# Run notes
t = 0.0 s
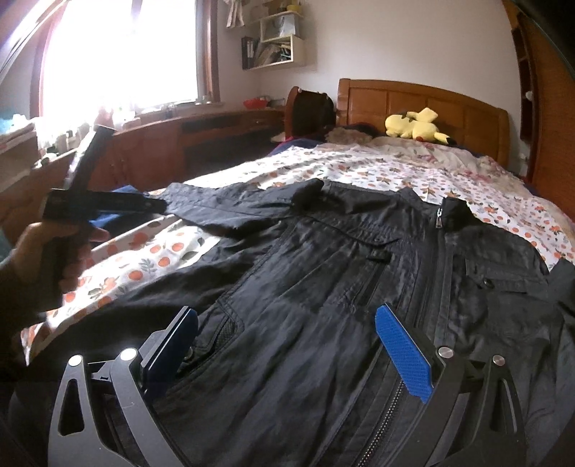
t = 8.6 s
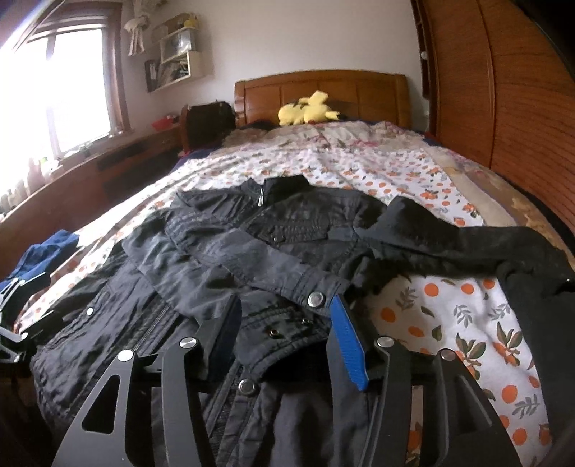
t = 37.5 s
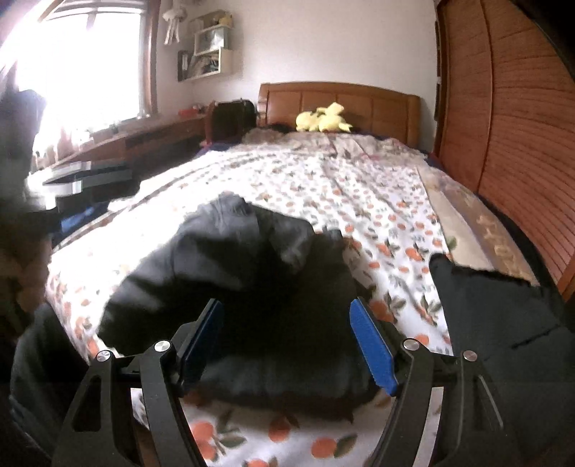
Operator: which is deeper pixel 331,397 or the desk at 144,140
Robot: the desk at 144,140
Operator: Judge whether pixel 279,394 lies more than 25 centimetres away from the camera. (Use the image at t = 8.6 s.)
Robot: no
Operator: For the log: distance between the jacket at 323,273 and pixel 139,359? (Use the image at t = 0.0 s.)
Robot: ~19.4 centimetres
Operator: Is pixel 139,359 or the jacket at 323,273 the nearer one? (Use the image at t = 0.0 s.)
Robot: pixel 139,359
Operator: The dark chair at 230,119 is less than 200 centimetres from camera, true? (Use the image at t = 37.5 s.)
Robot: yes
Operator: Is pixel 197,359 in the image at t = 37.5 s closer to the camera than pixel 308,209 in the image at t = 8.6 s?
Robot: yes
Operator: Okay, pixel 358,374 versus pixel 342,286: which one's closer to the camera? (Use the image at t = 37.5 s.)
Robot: pixel 358,374
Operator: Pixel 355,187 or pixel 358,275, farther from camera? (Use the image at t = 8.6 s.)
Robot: pixel 355,187
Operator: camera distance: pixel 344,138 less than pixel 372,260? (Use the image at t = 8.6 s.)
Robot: no
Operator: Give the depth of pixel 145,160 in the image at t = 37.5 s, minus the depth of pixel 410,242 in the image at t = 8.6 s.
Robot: 102.5 centimetres
